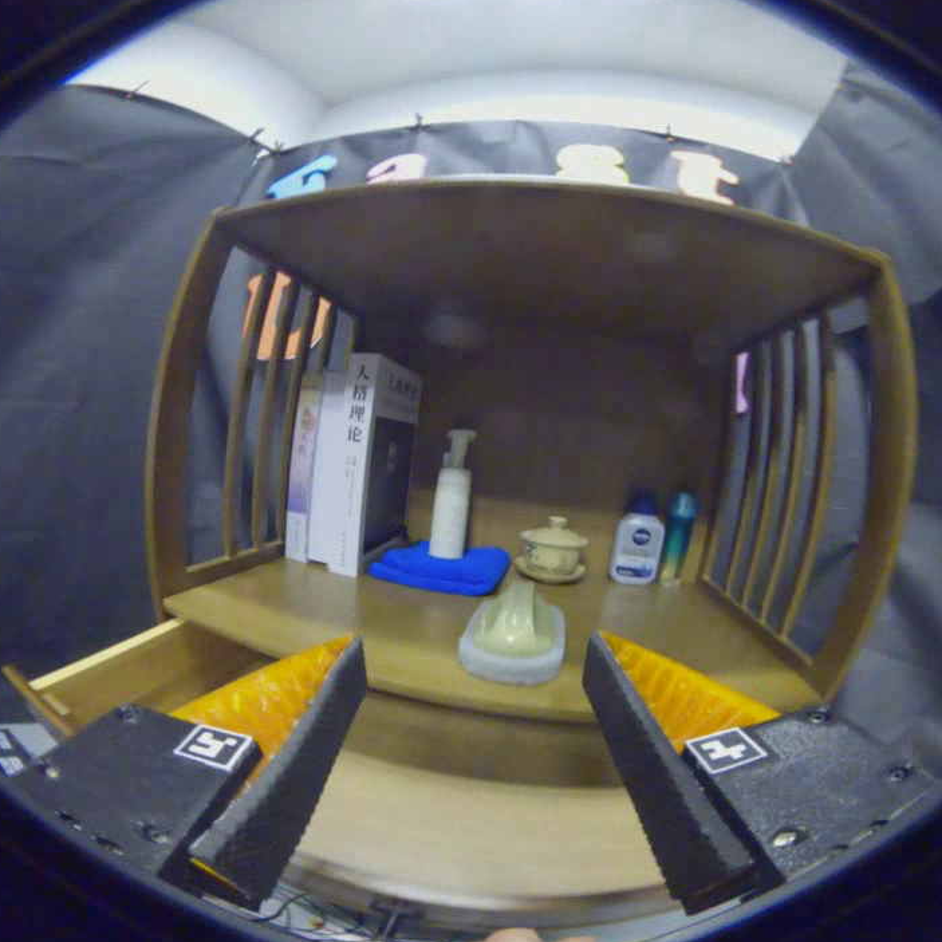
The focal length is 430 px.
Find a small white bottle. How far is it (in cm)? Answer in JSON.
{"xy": [637, 548], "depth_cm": 52.5}
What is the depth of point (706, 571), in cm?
52.7
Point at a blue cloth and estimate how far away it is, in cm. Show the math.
Pixel: (469, 575)
Edges: (374, 563), (504, 573)
Span in the image = sqrt((504 - 374)^2 + (573 - 563)^2) = 130 px
Real span ≈ 14.7 cm
Distance = focal length * real span / span in the image = 430 * 14.7 / 130 = 48.6 cm
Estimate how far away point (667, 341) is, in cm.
52.7
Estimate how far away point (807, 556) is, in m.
0.304
